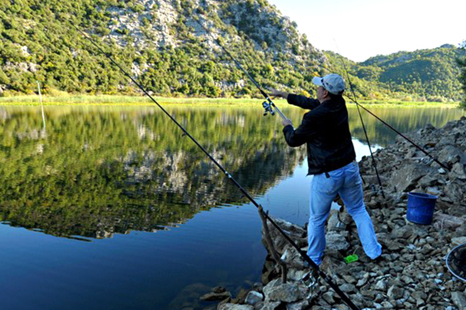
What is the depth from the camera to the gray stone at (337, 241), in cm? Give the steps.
Edges: (325, 244), (349, 244)
Physical size parallel to the image plane ≈ 35.3 cm
Apparent size = 349 - 325 = 24 px
Focal length ≈ 330 px
Depth = focal length · physical size / apparent size = 330 · 35.3 / 24 = 485.4 cm
